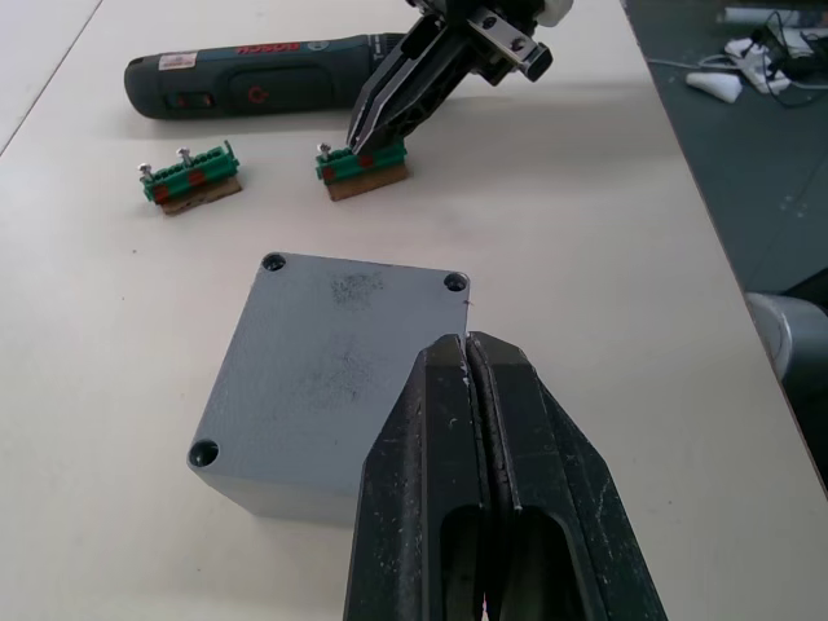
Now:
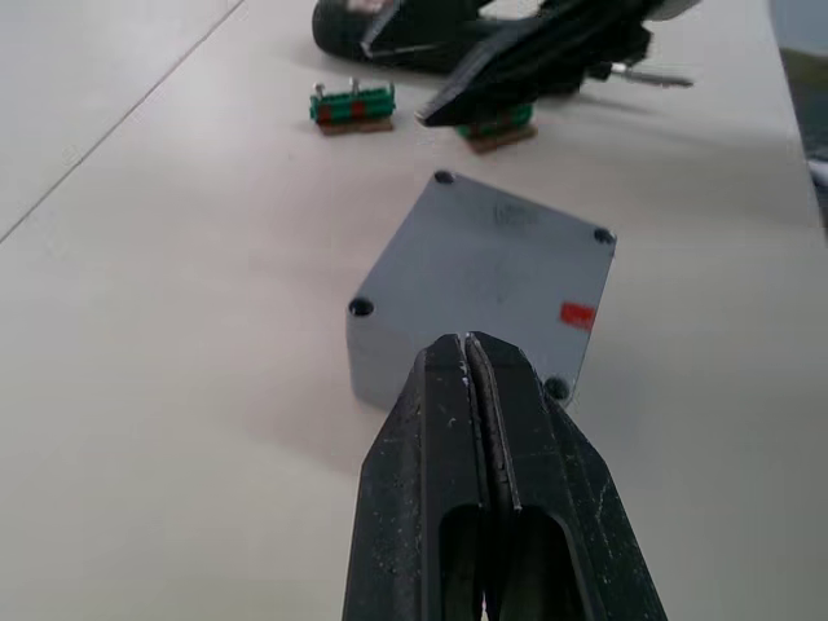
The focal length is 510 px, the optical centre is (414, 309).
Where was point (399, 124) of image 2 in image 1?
[247, 182]
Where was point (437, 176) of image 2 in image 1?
[266, 262]
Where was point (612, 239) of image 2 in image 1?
[465, 283]
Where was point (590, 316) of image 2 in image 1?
hidden
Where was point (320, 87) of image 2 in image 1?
[145, 167]
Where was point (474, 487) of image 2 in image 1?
on the gripper
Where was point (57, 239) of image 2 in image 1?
out of view
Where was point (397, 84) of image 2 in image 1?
[237, 138]
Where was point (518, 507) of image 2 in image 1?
on the gripper
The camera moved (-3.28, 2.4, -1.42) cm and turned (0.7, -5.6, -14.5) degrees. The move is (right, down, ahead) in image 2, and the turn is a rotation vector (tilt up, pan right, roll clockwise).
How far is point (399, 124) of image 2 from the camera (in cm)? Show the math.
In image 1: (247, 182)
Lens distortion: small
Corrected for the turn = (247, 182) rotated by (-0.7, 5.6, 14.5) degrees = (336, 161)
Disparity in x = 336 − 399 = -63 px
Pixels from centre = 336 − 414 = -78 px
Depth = (focal length × move right − pixels from centre × move ahead) ÷ disparity = (510 × (-3.28) − (-78) × (-1.42)) ÷ (-63) = (-1672.8 − 110.76) ÷ (-63) = -1783.56 ÷ (-63) = 28.3 cm
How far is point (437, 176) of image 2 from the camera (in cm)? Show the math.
In image 1: (266, 262)
Lens distortion: small
Corrected for the turn = (266, 262) rotated by (-0.7, 5.6, 14.5) degrees = (334, 241)
Disparity in x = 334 − 437 = -103 px
Pixels from centre = 334 − 414 = -80 px
Depth = (focal length × move right − pixels from centre × move ahead) ÷ disparity = (510 × (-3.28) − (-80) × (-1.42)) ÷ (-103) = (-1672.8 − 113.6) ÷ (-103) = -1786.4 ÷ (-103) = 17.3 cm
